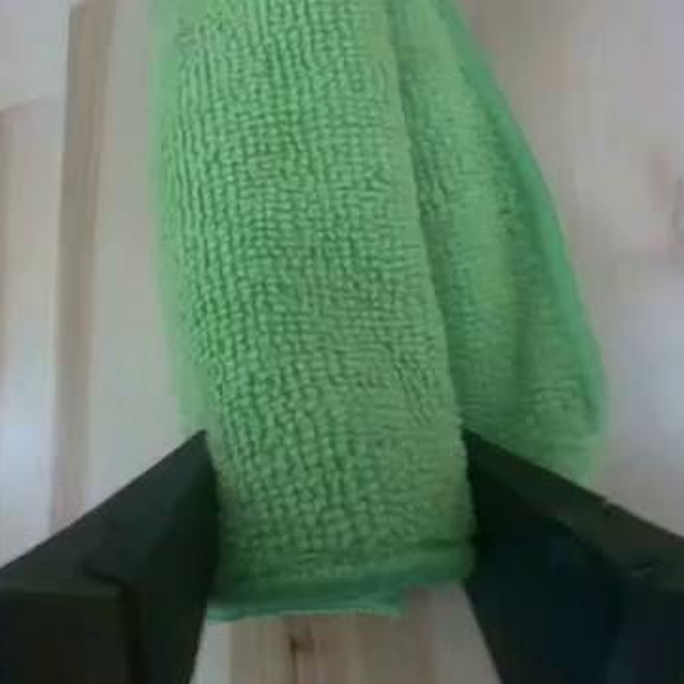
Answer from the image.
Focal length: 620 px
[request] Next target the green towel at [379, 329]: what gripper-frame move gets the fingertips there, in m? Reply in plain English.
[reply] The green towel is 0.006 metres to the right, 0.025 metres up and 0.008 metres back.
